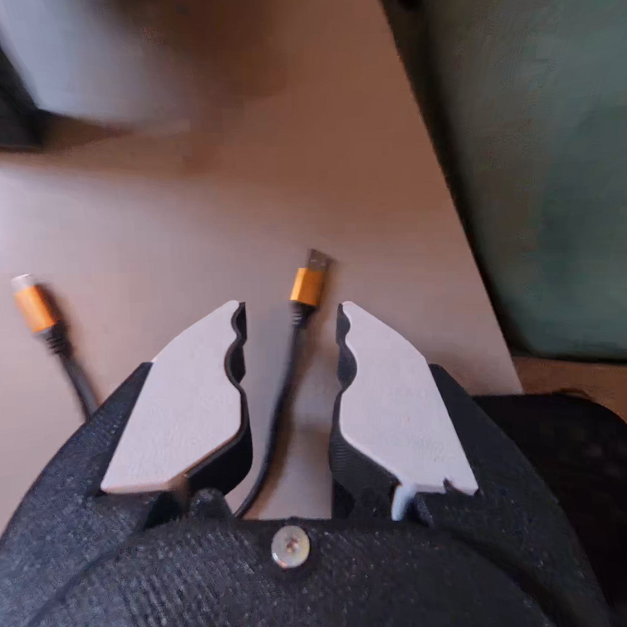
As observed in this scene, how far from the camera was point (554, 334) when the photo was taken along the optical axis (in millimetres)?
195

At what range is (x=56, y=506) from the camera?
0.053 metres

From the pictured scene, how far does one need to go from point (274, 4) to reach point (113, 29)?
0.288 feet

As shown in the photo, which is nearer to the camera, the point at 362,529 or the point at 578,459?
the point at 362,529

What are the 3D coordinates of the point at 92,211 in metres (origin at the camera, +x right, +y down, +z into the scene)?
(-0.112, -0.051, 0.155)

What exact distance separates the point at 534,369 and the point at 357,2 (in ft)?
2.347

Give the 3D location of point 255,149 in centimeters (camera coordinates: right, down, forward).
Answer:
(-3.3, -8.8, 17.6)

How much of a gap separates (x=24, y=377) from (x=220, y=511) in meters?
0.148

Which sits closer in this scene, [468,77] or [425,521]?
[425,521]

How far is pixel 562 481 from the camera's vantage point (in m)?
0.174

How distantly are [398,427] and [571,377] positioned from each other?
95.5cm

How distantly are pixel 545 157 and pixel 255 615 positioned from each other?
0.213 meters

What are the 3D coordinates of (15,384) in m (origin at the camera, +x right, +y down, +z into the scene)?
(-0.141, 0.034, 0.140)

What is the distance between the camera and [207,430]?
0.070 m

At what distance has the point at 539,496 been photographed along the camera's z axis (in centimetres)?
6.3

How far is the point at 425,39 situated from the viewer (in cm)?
21.3

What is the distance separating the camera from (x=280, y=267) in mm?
172

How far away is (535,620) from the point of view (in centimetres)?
4.3

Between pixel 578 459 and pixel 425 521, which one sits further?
pixel 578 459

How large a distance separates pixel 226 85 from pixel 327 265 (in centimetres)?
11.1

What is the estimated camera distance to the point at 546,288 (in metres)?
0.186
